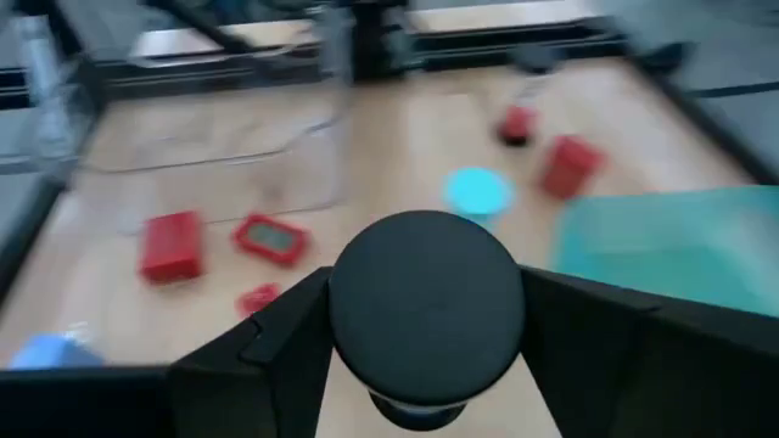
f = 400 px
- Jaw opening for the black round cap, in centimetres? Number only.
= 4.4
